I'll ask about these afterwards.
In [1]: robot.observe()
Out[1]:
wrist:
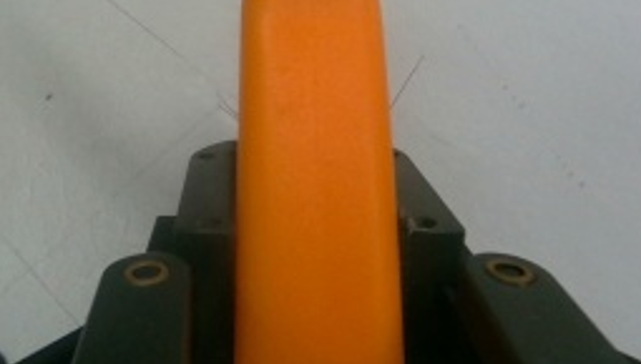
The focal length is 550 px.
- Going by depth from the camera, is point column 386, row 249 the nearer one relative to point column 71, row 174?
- yes
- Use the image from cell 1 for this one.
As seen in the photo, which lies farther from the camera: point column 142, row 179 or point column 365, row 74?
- point column 142, row 179
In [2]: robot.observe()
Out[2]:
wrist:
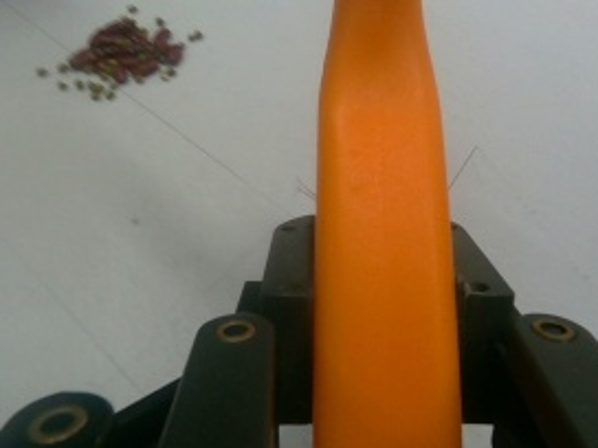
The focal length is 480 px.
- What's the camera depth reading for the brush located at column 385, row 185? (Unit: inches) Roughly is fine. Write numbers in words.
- three inches
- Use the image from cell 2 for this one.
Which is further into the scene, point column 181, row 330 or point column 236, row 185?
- point column 236, row 185
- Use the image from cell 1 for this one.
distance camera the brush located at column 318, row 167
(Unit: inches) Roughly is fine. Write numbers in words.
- three inches
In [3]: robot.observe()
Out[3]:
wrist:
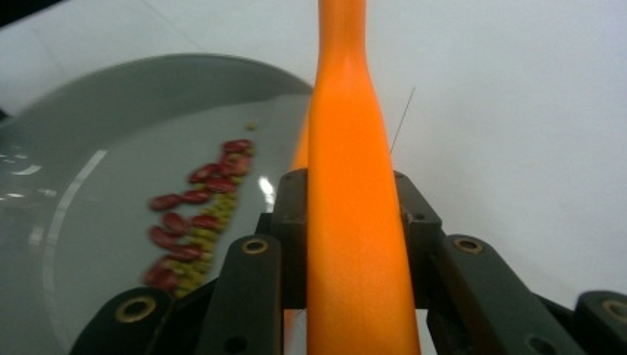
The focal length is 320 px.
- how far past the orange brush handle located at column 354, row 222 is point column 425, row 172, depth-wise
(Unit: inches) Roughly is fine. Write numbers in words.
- three inches
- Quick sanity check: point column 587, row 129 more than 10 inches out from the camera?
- no
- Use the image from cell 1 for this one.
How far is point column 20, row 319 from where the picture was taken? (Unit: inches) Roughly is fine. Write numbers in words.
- six inches
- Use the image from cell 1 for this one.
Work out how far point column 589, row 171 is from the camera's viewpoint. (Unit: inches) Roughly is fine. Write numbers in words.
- eight inches
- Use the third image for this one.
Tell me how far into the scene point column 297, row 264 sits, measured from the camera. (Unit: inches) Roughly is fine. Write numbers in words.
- three inches
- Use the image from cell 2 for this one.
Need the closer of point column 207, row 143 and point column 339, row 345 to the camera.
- point column 339, row 345
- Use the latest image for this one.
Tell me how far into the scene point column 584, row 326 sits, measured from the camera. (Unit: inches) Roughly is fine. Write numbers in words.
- two inches
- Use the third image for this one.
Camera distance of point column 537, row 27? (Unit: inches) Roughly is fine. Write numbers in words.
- eight inches
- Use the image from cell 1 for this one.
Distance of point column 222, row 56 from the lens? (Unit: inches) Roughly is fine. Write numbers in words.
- eight inches
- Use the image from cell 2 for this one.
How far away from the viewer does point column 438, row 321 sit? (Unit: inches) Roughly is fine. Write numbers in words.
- three inches
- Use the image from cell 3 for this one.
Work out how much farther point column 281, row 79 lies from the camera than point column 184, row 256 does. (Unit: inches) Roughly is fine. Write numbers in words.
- two inches
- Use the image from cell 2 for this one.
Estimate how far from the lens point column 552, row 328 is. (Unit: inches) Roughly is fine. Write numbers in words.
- three inches
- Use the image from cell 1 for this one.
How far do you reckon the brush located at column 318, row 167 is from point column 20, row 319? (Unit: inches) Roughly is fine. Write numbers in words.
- five inches
